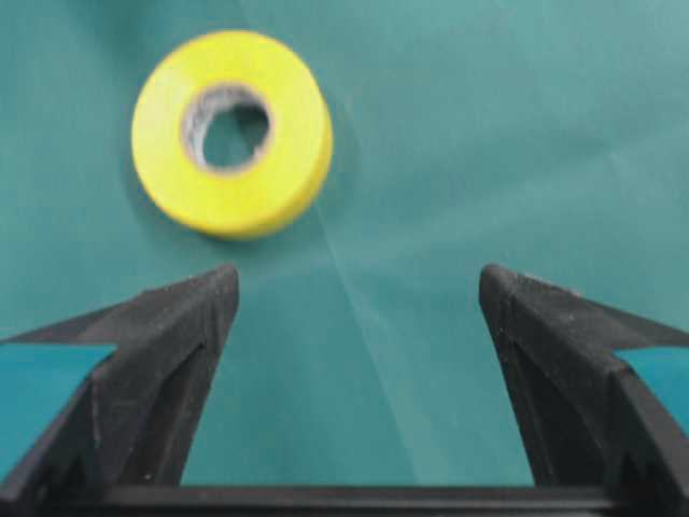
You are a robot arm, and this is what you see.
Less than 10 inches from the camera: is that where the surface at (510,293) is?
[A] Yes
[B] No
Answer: A
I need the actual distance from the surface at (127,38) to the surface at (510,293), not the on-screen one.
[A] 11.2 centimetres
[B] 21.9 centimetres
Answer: B
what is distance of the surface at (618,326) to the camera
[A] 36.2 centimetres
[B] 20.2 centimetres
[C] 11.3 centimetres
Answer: C
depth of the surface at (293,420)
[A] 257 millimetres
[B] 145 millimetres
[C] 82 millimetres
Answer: A
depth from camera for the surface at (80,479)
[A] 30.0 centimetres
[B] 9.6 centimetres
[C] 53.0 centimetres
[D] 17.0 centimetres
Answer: B
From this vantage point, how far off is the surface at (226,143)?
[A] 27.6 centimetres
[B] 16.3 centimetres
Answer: A
